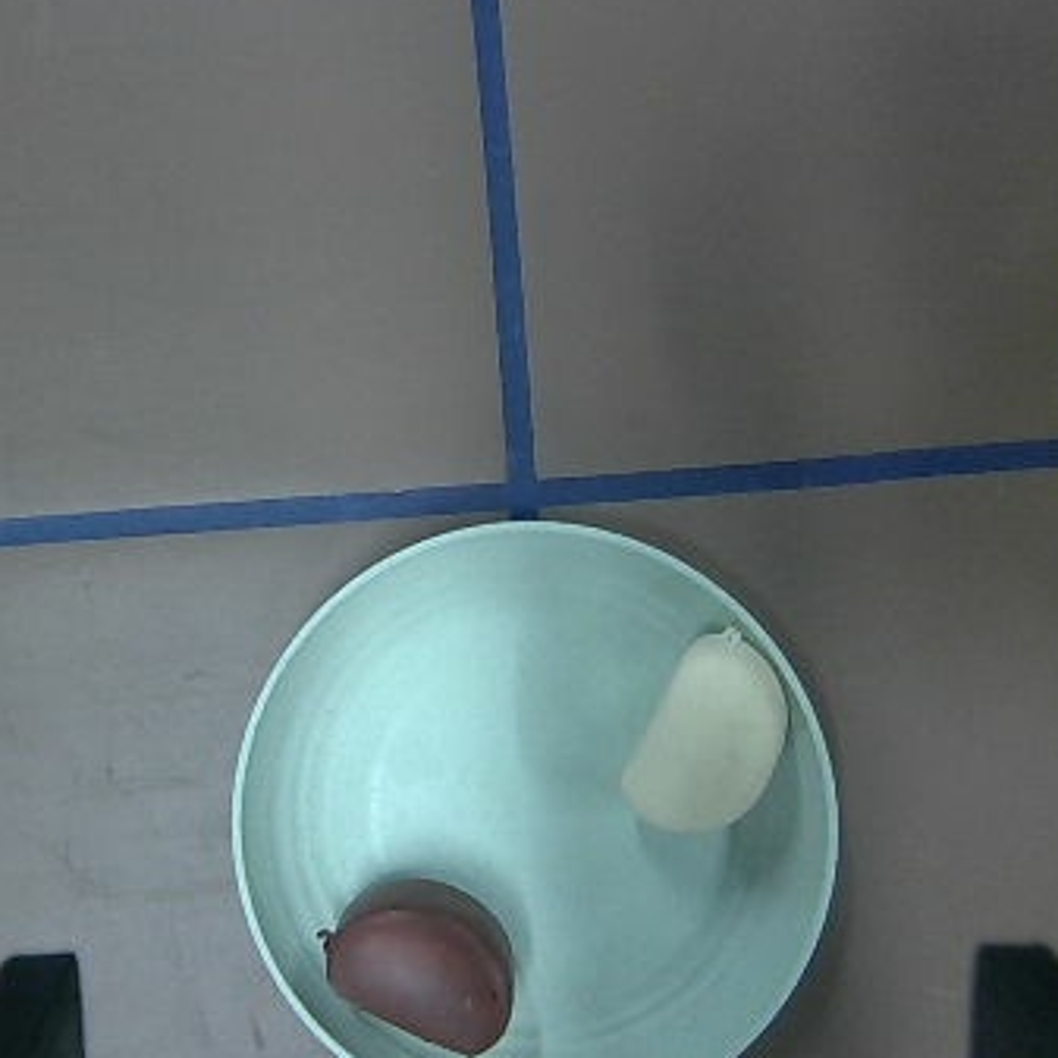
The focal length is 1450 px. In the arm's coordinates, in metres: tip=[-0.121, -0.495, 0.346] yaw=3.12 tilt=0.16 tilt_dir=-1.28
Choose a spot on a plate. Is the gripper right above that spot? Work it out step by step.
Plate: pixel (447, 723)
Going straight down, the gripper lands at: (492, 677)
Gap right in the picture ≈ -0.016 m
Gap up in the picture ≈ -0.016 m
Picture right, in the arm's axes = (cos(yaw), sin(yaw)) = (cos(3.12), sin(3.12)) = (-1.000, 0.022)
Picture up, in the arm's axes = (-sin(yaw), cos(yaw)) = (-0.022, -1.000)
Move = gap right · picture right + gap up · picture up = -0.016 · (-1.000, 0.022) + (-0.016) · (-0.022, -1.000) = (0.016, 0.016) m
New position = tip + move = (-0.121, -0.495) + (0.016, 0.016) = (-0.105, -0.479) m
Distance to move = √(0.016² + 0.016²) = 0.023 m
Lined up (within 0.02 m)? 0.023 ≥ 0.02, so no
